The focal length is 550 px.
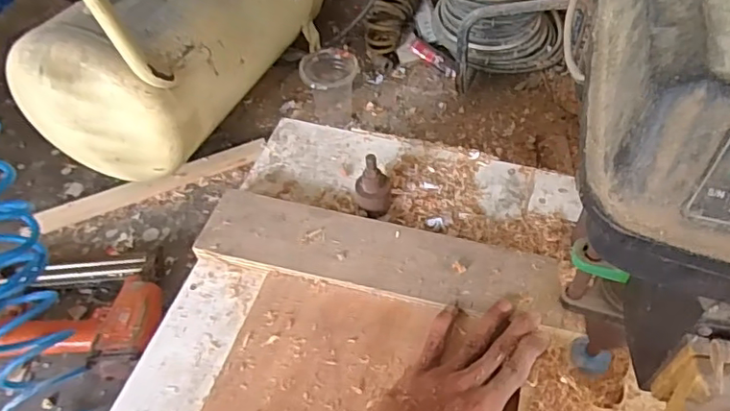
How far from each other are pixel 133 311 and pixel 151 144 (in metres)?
0.205

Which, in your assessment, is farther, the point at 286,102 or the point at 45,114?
the point at 286,102

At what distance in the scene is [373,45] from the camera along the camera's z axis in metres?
1.035

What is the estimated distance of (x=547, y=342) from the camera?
1.494ft

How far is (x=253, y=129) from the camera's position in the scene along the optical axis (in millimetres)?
960

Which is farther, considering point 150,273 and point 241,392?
point 150,273

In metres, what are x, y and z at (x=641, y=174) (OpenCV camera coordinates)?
(0.092, -0.010, 0.171)

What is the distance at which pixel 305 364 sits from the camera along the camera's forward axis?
0.492 meters

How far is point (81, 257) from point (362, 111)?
0.458 m

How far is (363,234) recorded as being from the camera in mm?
550

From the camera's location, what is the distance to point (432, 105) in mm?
972

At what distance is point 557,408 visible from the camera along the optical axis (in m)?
0.430

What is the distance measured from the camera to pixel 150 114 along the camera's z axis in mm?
721

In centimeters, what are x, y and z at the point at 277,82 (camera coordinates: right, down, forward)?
(-15.0, -22.3, 102.0)

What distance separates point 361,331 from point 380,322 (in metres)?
0.018

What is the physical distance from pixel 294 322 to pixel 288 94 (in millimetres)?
578

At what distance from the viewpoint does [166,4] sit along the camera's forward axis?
0.745 metres

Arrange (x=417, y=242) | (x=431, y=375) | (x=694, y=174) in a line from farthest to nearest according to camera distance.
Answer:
1. (x=417, y=242)
2. (x=431, y=375)
3. (x=694, y=174)

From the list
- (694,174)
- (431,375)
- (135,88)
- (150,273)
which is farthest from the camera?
(150,273)

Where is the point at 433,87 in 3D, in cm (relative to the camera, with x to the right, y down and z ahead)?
(12.9, -21.6, 99.5)

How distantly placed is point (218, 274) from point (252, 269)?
0.033m

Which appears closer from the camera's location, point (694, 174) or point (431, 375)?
point (694, 174)

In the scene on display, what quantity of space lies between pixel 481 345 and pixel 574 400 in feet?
0.281
